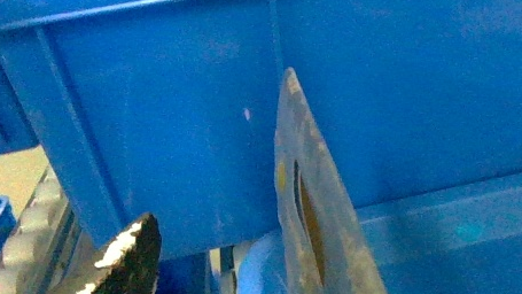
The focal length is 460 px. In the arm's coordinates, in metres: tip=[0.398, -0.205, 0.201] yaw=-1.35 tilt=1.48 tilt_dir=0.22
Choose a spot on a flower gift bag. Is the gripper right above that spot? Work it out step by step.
Flower gift bag: at (318, 229)
Spot straight below the gripper: (352, 226)
Error right in the picture ≈ -0.009 m
Error up in the picture ≈ 0.012 m
Picture right, in the arm's axes = (cos(yaw), sin(yaw)) = (cos(-1.35), sin(-1.35)) = (0.219, -0.976)
Picture up, in the arm's axes = (-sin(yaw), cos(yaw)) = (0.976, 0.219)
Move = error right × picture right + error up × picture up = -0.009 × (0.219, -0.976) + 0.012 × (0.976, 0.219) = (0.010, 0.011) m
Target = tip + move = (0.398, -0.205) + (0.010, 0.011) = (0.408, -0.194) m
Length of the move = √(0.010² + 0.011²) = 0.015 m
Lined up (within 0.02 m)? 0.015 < 0.02, so yes
